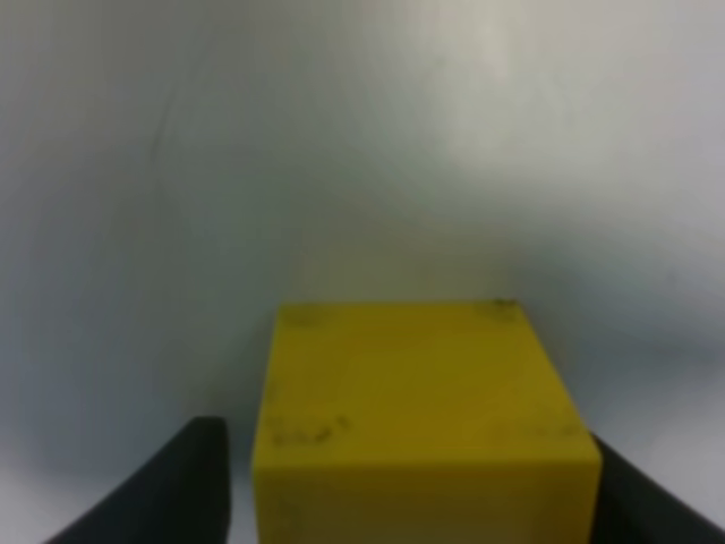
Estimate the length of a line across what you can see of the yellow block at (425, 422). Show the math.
Real size ≈ 3.9 cm
Edges: (258, 422), (581, 422)
Size in pixels = 581 − 258 = 323 px
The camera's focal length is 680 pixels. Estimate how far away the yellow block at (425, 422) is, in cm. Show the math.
Depth = focal length × real size / size in pixels = 680 × 3.9 / 323 = 8.2 cm
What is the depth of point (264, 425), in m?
0.081
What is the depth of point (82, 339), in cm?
10.9
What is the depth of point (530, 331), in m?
0.102
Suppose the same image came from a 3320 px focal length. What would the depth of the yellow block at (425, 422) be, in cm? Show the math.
Depth = focal length × real size / size in pixels = 3320 × 3.9 / 323 = 40.1 cm
